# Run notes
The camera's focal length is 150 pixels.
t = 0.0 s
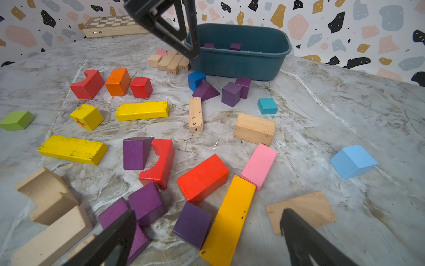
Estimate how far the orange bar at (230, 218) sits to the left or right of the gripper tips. right 2.1 centimeters
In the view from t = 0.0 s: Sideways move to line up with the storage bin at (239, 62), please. right 6.0 centimeters
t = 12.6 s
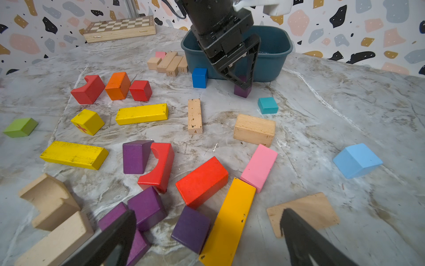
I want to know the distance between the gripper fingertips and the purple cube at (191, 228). 6.7 centimeters
